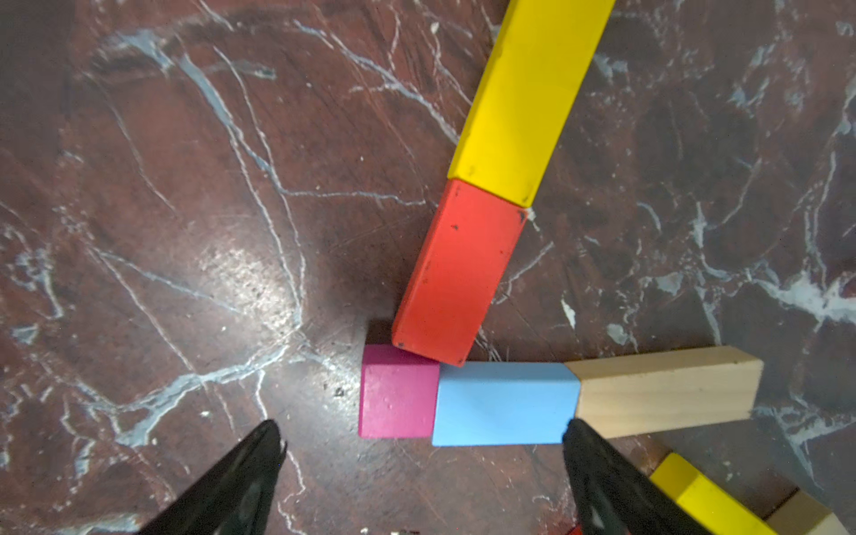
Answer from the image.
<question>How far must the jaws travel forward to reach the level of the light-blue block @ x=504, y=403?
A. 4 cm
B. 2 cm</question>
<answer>B. 2 cm</answer>
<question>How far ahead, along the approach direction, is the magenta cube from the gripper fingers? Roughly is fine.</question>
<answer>2 cm</answer>
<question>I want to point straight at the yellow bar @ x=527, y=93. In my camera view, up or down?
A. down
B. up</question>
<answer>B. up</answer>
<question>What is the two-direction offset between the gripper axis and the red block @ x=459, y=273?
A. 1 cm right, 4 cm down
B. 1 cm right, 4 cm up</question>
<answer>B. 1 cm right, 4 cm up</answer>
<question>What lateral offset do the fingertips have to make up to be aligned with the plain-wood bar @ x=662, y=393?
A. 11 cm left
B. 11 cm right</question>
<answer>B. 11 cm right</answer>
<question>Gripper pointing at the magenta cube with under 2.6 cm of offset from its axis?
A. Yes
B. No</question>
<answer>A. Yes</answer>
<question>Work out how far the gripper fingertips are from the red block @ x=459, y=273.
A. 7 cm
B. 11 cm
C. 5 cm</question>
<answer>C. 5 cm</answer>
